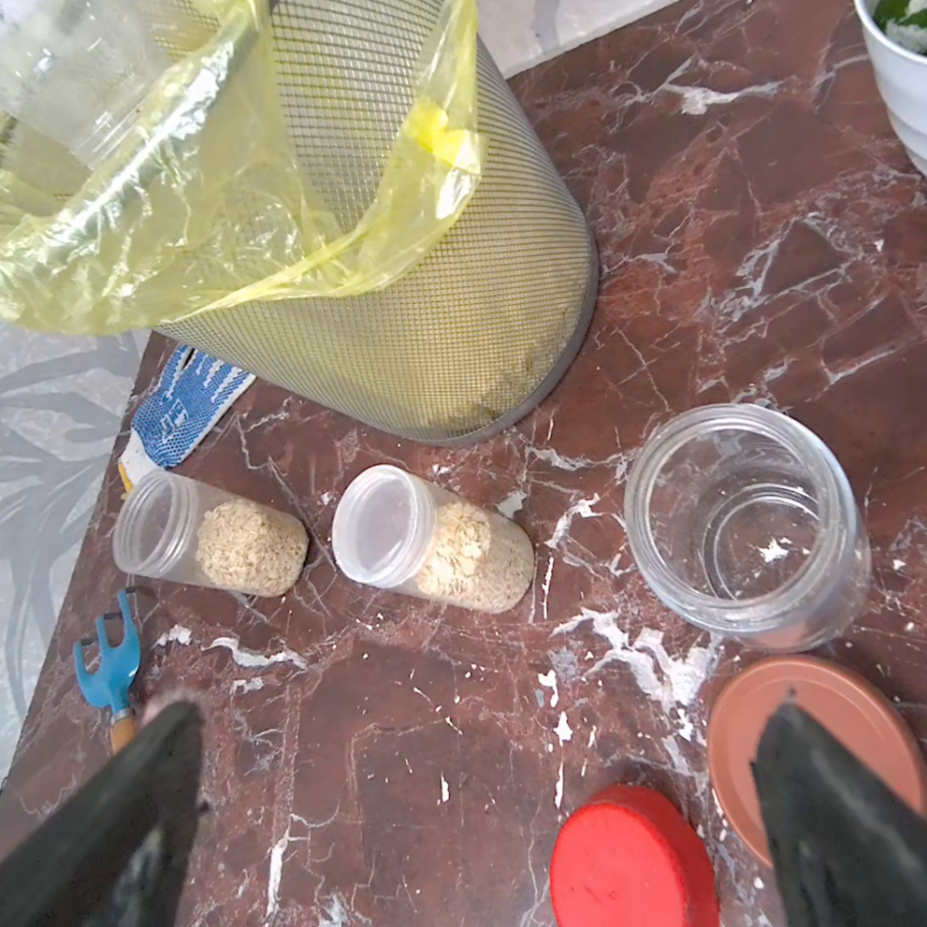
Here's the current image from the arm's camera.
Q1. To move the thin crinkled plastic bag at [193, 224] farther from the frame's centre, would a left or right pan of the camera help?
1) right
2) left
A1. 1)

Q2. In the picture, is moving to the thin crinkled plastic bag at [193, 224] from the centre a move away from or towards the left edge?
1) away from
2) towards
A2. 2)

